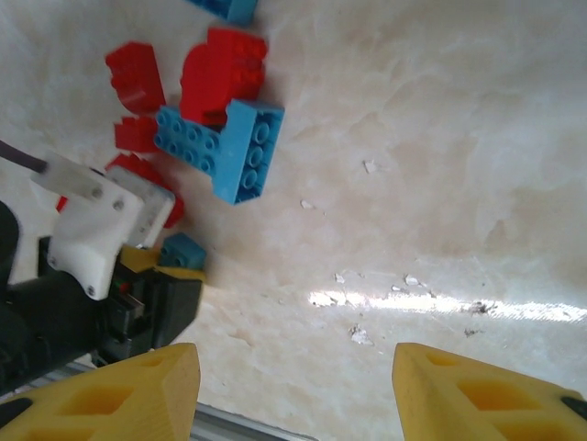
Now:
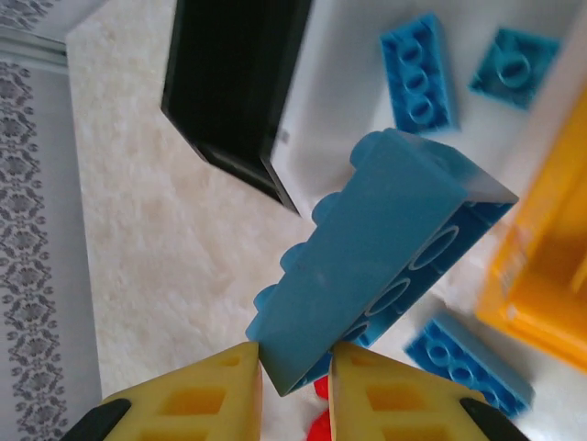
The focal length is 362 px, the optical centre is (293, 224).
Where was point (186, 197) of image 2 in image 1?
out of view
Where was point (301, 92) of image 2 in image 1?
out of view
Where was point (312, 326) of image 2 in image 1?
moved
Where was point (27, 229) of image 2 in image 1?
out of view
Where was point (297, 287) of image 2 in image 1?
moved
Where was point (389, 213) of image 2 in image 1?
moved
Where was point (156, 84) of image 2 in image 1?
out of view
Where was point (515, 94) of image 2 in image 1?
out of view
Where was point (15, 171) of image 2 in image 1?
out of view
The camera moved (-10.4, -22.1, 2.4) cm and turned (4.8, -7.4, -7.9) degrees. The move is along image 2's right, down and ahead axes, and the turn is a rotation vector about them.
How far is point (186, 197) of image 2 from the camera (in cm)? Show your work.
Same point in image 1: out of view, so can't triangulate
Depth by eye ≈ 39.6 cm
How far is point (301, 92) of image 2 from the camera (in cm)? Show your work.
Same point in image 1: out of view, so can't triangulate
Depth by eye ≈ 18.8 cm
